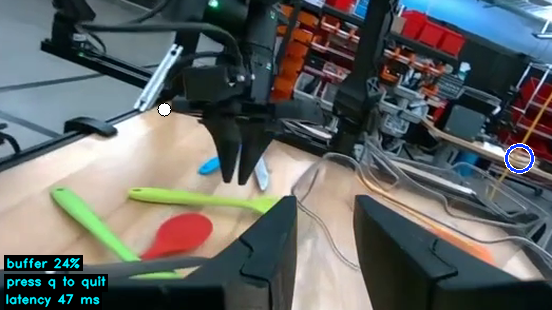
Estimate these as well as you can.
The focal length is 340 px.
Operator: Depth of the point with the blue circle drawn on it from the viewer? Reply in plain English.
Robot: The point with the blue circle drawn on it sits 225 cm from the camera.
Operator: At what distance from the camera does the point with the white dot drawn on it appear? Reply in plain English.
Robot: The range from the camera to the point with the white dot drawn on it is 64 cm.
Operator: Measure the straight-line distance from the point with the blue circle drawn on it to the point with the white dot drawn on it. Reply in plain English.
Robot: Taking depth into account, the point with the blue circle drawn on it and the point with the white dot drawn on it are 249 cm apart.
